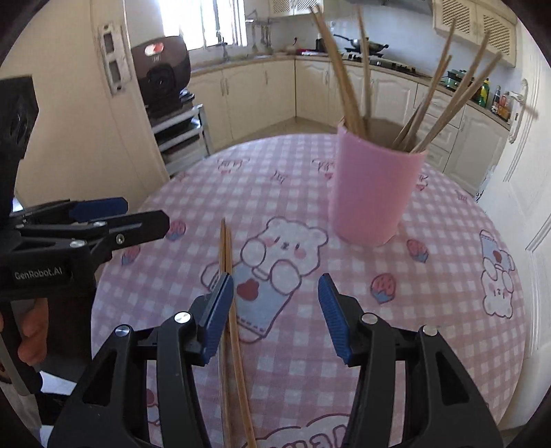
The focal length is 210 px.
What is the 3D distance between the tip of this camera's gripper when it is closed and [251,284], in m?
0.06

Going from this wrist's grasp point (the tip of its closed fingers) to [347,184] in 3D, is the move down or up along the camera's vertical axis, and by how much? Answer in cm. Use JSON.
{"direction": "up", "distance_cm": 7.0}

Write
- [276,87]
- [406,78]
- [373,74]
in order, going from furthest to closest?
[276,87] > [373,74] > [406,78]

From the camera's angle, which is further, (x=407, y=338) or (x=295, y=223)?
(x=295, y=223)

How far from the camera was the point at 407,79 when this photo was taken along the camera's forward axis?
1073 mm

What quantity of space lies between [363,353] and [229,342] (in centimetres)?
11.9

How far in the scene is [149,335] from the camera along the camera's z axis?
6.7 cm

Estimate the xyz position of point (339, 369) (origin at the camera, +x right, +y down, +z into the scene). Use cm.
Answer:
(4.8, 10.8, 12.6)

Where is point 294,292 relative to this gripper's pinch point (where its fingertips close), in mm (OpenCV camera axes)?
(16, 21, 45)

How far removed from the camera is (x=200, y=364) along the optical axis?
63 millimetres

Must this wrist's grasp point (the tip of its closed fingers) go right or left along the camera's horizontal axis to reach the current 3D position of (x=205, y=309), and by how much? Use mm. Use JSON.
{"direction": "left", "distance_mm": 31}

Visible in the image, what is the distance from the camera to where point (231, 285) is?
0.11 meters

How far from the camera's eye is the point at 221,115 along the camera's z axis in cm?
147.5

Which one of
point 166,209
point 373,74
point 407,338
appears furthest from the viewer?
point 373,74

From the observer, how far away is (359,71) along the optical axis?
1307 millimetres

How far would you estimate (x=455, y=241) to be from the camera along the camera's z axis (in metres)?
0.19

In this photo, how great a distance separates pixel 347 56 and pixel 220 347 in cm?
215.7

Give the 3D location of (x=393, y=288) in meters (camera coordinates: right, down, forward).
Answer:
(0.109, 0.058, 0.167)

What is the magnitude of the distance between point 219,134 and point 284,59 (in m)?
0.98

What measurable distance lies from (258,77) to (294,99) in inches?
21.99

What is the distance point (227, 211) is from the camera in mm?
246

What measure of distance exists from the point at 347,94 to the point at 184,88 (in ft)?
2.54

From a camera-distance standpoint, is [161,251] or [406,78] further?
[406,78]

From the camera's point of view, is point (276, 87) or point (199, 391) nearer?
point (199, 391)

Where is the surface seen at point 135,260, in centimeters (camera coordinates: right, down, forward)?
(-15.8, 4.1, 20.2)

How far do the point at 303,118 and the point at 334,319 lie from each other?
2299mm

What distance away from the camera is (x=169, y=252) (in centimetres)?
20.9
